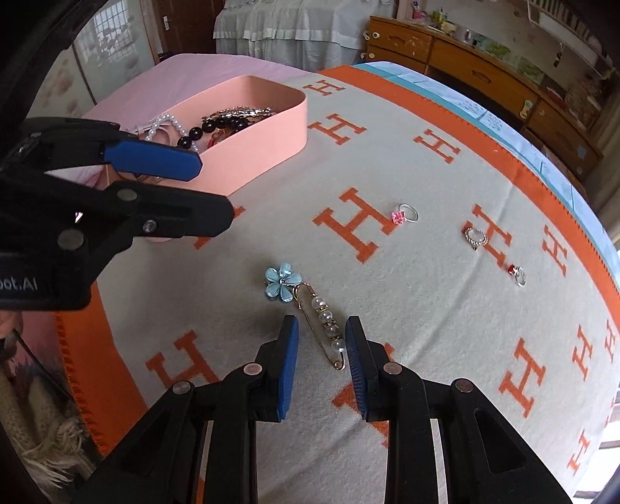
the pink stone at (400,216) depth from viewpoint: 17.4 cm
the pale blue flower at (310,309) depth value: 14.3 cm
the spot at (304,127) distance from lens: 18.0 cm
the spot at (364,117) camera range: 22.6 cm
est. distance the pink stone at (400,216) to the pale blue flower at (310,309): 10.0 cm
